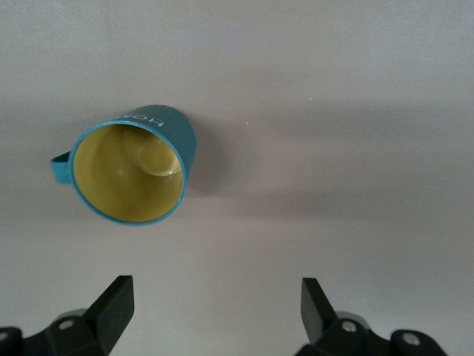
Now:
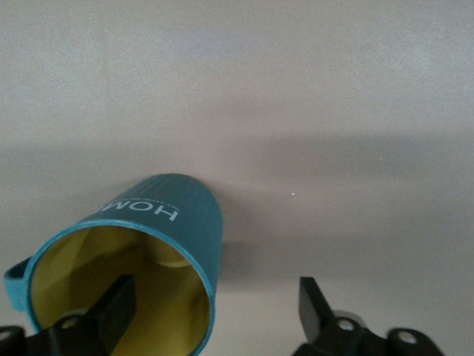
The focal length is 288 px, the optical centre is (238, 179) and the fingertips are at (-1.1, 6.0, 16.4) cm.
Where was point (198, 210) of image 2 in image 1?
[177, 125]
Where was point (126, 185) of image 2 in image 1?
[124, 111]
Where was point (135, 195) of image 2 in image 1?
[135, 113]
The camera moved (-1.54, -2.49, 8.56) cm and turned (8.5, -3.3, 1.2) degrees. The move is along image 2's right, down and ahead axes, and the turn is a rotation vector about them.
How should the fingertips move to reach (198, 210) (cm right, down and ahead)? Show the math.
In image 1: (177, 125)
Lens distortion: small
Without the rotation = (177, 125) rotated by (-8.5, 3.3, -1.2) degrees = (194, 170)
Shift in y = 170 - 210 = -40 px
Pixels from centre = 170 - 179 = -9 px
Depth = (focal length × move down - pixels from centre × move ahead) / shift = (288 × (-2.49) - (-9) × 8.56) / (-40) = (-717.12 - (-77.04)) / (-40) = -640.08 / (-40) = 16.0 cm
Right of the camera = (x - centre x) × depth / focal length = (198 - 238) × 16.0 / 288 = -2.2 cm
Down from the camera = (y - centre y) × depth / focal length = (210 - 179) × 16.0 / 288 = 1.7 cm
From the fingertips = (right, down, depth) - fingertips = (-2.2, 1.7, 16.0) - (-1.1, 6.0, 16.4) = (-1.1, -4.3, -0.4) cm
Would the fingertips close on that exact spot? no
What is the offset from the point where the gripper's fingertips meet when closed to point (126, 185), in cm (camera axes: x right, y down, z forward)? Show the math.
In image 1: (124, 111)
Lens distortion: small
Without the rotation = (124, 111) rotated by (-8.5, 3.3, -1.2) degrees = (144, 158)
Shift in y = 158 - 185 = -27 px
Pixels from centre = 158 - 179 = -21 px
Depth = (focal length × move down - pixels from centre × move ahead) / shift = (288 × (-2.49) - (-21) × 8.56) / (-27) = (-717.12 - (-179.76)) / (-27) = -537.36 / (-27) = 19.9 cm
Right of the camera = (x - centre x) × depth / focal length = (126 - 238) × 19.9 / 288 = -7.7 cm
Down from the camera = (y - centre y) × depth / focal length = (185 - 179) × 19.9 / 288 = 0.4 cm
From the fingertips = (right, down, depth) - fingertips = (-7.7, 0.4, 19.9) - (-1.1, 6.0, 16.4) = (-6.6, -5.6, 3.5) cm
Would the fingertips close on that exact spot? no
